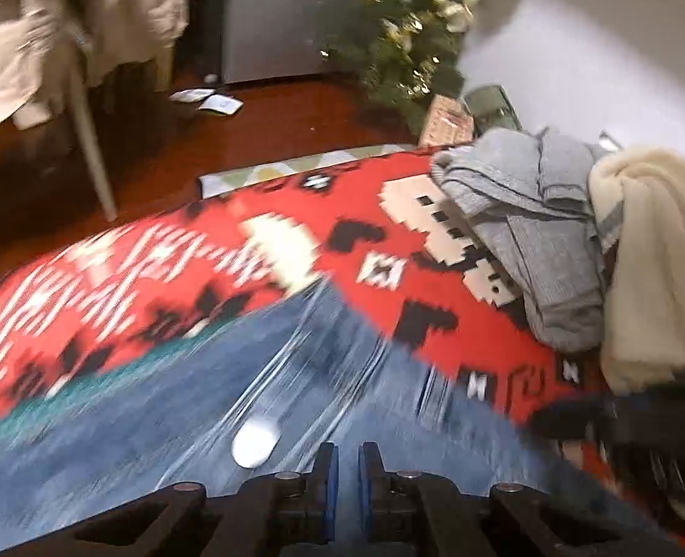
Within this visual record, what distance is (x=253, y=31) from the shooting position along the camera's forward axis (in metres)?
1.218

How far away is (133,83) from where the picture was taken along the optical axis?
3.998ft

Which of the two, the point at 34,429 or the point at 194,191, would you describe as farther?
the point at 194,191

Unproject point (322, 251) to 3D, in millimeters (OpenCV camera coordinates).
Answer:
(-12, -16, 275)

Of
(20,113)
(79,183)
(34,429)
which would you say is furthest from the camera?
(20,113)

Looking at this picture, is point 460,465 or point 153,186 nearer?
point 460,465

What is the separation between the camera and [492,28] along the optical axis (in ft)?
3.539

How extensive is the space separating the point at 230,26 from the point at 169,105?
0.296 metres

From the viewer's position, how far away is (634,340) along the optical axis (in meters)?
0.222

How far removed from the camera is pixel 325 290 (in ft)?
0.751

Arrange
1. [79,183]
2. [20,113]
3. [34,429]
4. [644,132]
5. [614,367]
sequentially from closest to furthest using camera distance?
[34,429] → [614,367] → [644,132] → [79,183] → [20,113]

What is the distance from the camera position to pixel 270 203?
29.6 cm

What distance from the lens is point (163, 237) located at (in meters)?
0.265

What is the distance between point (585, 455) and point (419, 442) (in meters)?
0.102

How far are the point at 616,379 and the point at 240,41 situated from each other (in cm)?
133.9

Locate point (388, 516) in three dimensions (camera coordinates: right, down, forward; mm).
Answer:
(10, 51, 89)

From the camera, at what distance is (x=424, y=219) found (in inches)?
12.14

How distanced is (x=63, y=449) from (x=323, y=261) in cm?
17.3

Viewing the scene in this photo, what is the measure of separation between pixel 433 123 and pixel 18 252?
3.215 ft

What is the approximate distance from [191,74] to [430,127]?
2.765ft

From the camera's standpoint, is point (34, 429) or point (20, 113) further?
point (20, 113)

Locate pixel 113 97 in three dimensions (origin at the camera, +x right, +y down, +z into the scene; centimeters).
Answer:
(-68.3, -57.0, 120.0)

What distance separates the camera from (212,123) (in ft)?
3.978
